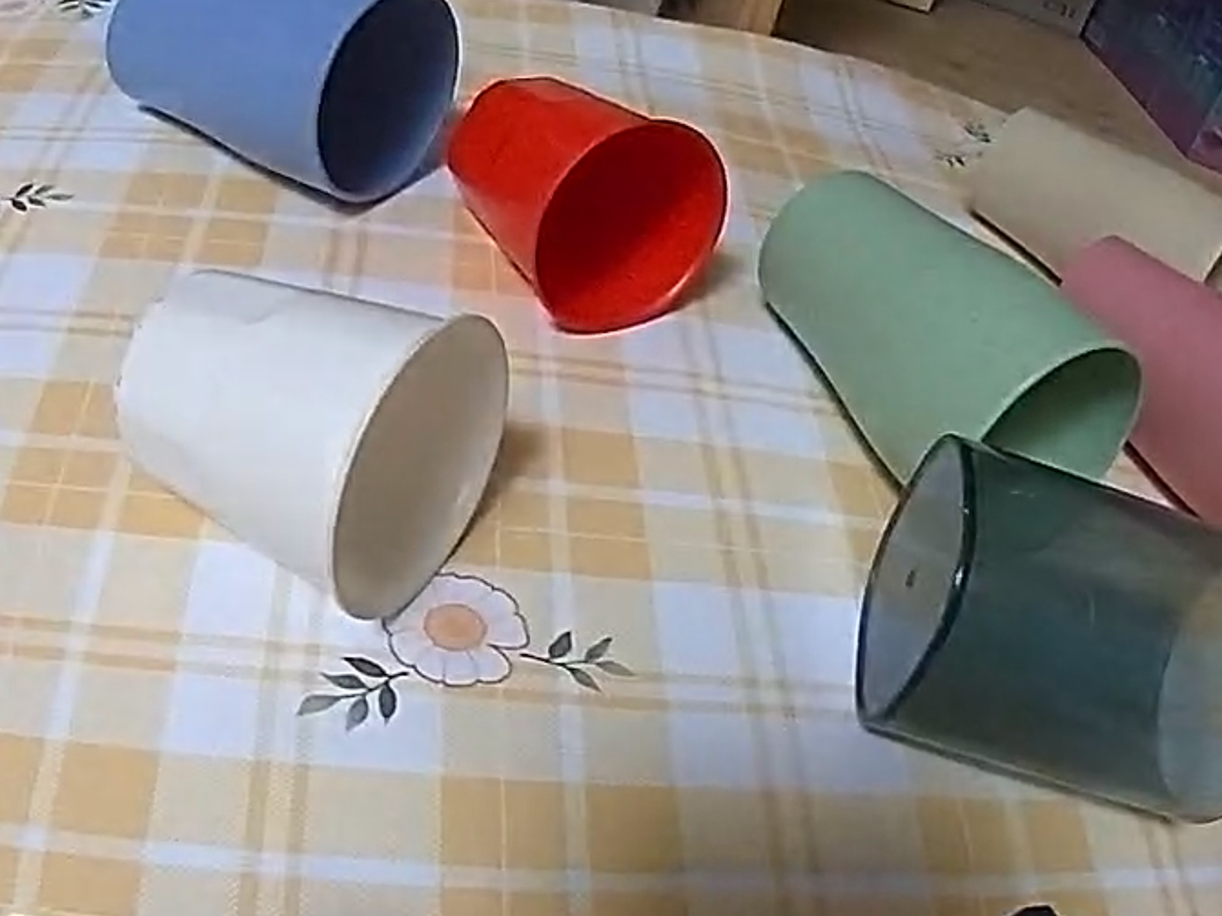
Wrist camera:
Moving a pointer rightward across the image, is the green cup at column 929, row 330 reached after the white cup at column 332, row 430?
=> yes
If motion from the white cup at column 332, row 430's position to the red cup at column 605, row 208's position continued one more equal step, would it end up to the left or right of the red cup at column 605, row 208?
=> right
Sweeping your gaze from the left side of the picture, which of the green cup at column 929, row 330 or the red cup at column 605, row 208 would you notice earlier?
=> the red cup
Looking from the bottom of the picture upward, is the white cup at column 332, row 430 seen later than the red cup at column 605, row 208?
=> no
